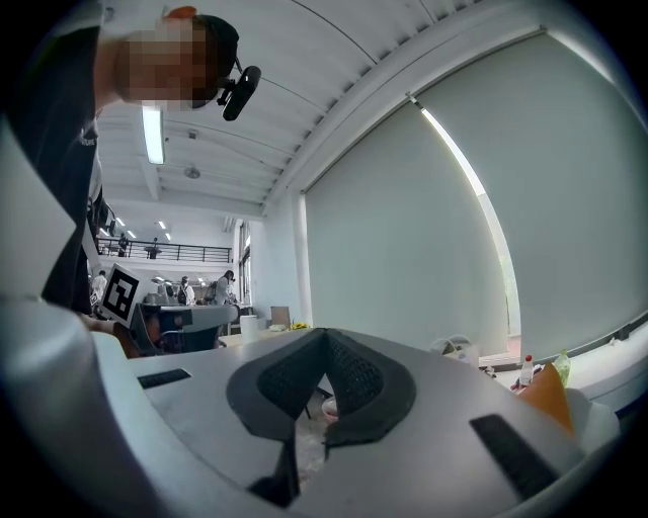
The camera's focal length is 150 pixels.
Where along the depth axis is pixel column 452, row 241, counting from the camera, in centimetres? Pixel column 452, row 241 sits about 79.6 cm away.
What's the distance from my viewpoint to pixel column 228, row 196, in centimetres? It's about 246.8 cm away.
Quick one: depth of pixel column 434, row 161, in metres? Somewhere near 0.849 m.
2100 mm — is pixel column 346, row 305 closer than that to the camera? Yes
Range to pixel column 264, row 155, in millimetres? Maybe 1787 mm.
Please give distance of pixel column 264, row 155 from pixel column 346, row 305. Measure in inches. 84.2 in
